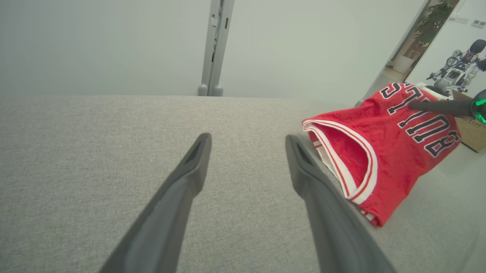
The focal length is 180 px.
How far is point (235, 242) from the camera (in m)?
0.191
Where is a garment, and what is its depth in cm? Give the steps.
Location: (382, 141)
Edge pixels: (337, 179), (424, 91)
Span in pixels = √((424 − 337)² + (179 − 91)²) = 124 px
Physical span ≈ 20.4 cm
Depth = focal length × physical span / span in pixels = 180 × 20.4 / 124 = 29.6 cm
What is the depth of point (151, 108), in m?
0.342
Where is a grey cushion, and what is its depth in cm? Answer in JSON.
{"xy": [93, 149], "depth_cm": 23.4}
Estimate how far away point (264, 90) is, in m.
0.899
